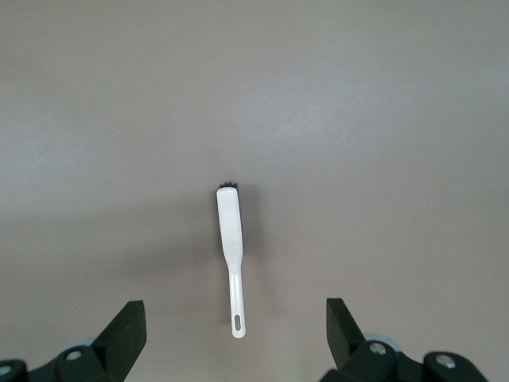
In this image, the brush handle at <235, 278> sits on the gripper's left.
